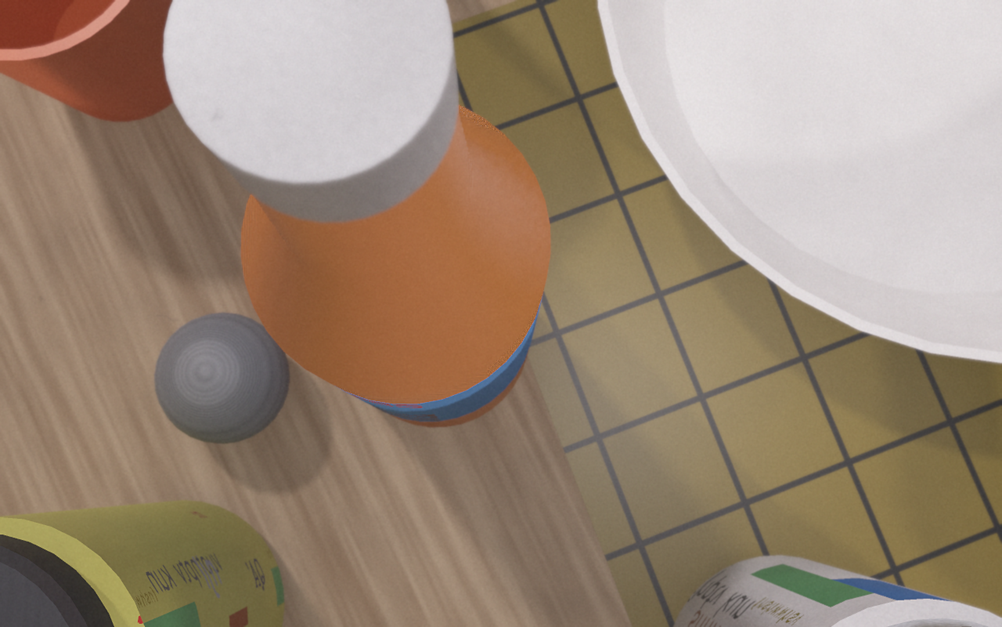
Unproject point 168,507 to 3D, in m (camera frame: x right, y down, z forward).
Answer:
(-0.091, 0.053, 0.283)

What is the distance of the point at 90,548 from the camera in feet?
0.659

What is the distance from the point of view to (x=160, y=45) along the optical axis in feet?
1.006

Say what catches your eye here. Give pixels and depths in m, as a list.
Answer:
- ball (221,378): 0.294 m

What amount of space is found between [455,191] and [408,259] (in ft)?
0.044

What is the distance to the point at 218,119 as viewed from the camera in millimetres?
106

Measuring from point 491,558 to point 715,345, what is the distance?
9.9 centimetres

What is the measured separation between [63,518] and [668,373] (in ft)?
0.620

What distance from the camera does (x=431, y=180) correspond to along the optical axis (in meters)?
0.127

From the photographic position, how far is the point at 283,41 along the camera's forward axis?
107mm

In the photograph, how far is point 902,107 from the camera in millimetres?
343

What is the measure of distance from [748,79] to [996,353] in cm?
11.9

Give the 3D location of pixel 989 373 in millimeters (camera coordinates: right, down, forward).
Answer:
(158, 19, 334)

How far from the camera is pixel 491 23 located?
0.352 metres

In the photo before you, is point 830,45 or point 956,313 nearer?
point 956,313

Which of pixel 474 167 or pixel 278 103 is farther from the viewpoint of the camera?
pixel 474 167

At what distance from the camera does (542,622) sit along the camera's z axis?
32.2 cm
